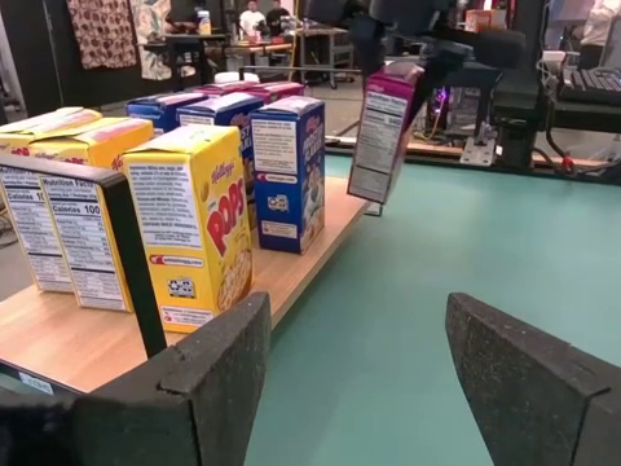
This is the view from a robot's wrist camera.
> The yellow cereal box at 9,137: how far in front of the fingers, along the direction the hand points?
The forward distance from the fingertips along the tool axis to the yellow cereal box at 9,137 is 6.8 in.
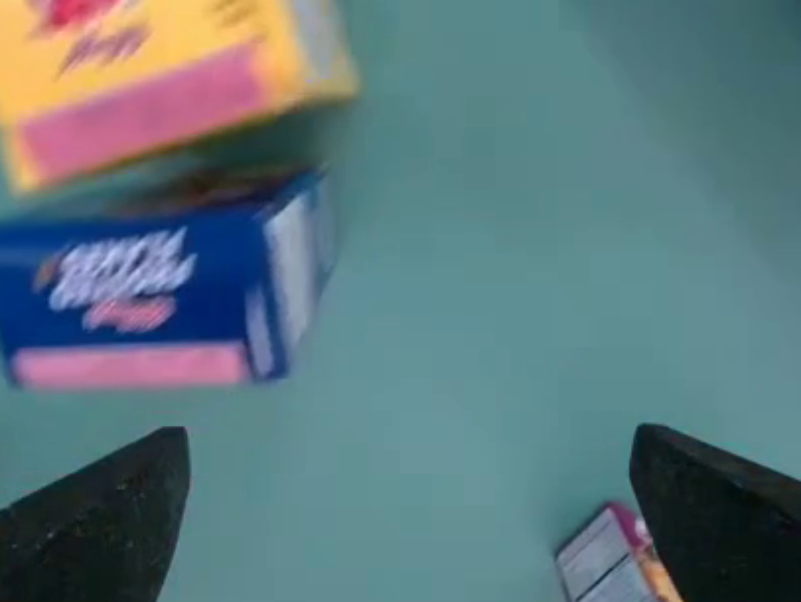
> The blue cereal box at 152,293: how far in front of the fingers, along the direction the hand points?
The forward distance from the fingertips along the tool axis to the blue cereal box at 152,293 is 2.0 in.
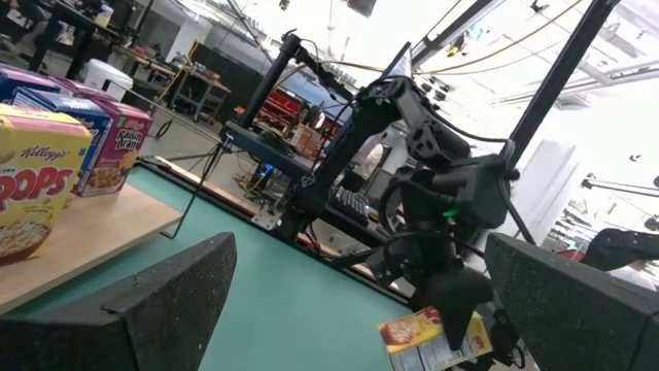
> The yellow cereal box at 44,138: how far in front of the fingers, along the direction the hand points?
The forward distance from the fingertips along the tool axis to the yellow cereal box at 44,138 is 5.7 in.
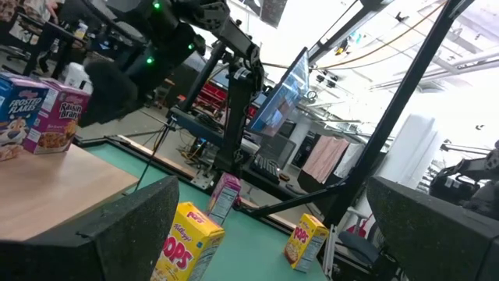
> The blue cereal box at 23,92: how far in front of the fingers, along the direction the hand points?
The forward distance from the fingertips along the tool axis to the blue cereal box at 23,92 is 10.1 in.
